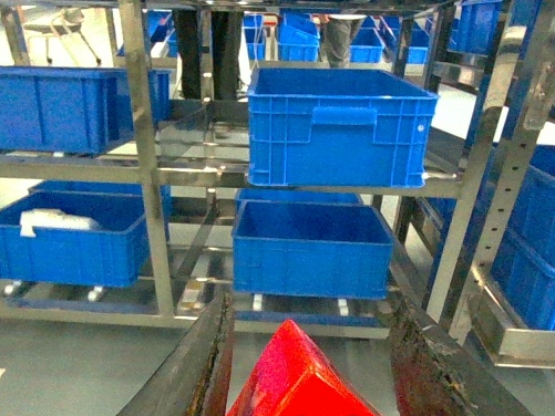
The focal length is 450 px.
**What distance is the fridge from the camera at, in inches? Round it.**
Fridge not visible.

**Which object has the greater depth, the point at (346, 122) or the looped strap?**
Looped strap not visible.

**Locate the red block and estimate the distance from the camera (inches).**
(308, 408), 3 inches

